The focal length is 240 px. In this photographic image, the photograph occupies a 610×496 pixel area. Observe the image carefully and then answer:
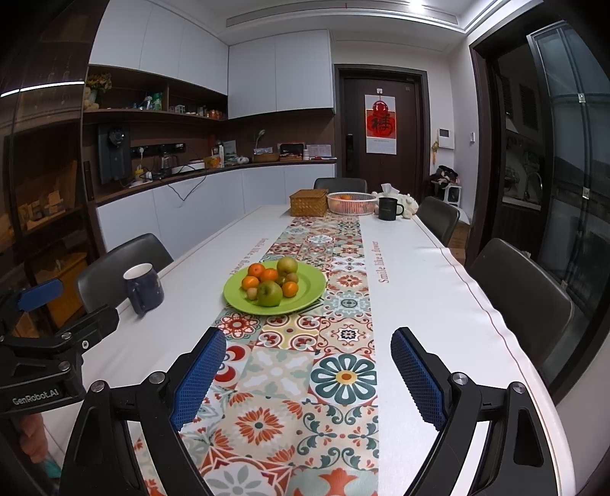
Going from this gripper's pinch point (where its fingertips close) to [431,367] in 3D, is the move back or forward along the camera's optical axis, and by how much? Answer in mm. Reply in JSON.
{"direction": "back", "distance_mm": 52}

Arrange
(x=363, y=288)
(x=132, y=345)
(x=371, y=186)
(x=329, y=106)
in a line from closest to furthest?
(x=132, y=345) → (x=363, y=288) → (x=329, y=106) → (x=371, y=186)

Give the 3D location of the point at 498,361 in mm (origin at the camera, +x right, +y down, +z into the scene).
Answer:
(316, 165, 271)

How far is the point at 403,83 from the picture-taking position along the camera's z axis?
1848 mm

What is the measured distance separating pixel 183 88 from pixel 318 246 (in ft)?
5.82

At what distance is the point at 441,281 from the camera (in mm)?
519

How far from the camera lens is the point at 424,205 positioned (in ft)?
3.36

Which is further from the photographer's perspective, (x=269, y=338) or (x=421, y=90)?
(x=421, y=90)

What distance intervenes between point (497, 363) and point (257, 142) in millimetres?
2553

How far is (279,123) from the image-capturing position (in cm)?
209.5

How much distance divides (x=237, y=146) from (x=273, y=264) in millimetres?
2197

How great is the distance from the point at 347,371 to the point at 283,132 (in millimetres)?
2371

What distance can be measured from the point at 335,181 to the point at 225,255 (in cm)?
107.5

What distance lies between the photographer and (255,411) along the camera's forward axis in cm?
24.8

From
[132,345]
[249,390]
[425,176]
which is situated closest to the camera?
[249,390]

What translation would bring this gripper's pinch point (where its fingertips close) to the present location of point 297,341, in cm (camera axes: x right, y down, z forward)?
(-2.0, 9.1, 23.9)

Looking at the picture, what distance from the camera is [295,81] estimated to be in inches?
65.02

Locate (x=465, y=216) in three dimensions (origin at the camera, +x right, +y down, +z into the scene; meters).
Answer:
(1.435, -0.424, 1.783)

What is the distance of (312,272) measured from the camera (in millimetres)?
542

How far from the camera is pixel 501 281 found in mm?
423

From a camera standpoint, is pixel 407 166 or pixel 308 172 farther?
pixel 407 166

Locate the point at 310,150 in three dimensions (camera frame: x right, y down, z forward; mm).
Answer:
(22, -1121, 2158)

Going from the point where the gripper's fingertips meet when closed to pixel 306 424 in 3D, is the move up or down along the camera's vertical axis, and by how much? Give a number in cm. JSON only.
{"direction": "down", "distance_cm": 15.5}

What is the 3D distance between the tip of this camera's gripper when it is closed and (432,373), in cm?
7.2

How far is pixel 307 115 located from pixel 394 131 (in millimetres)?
933

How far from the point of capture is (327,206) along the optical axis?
3.843 ft
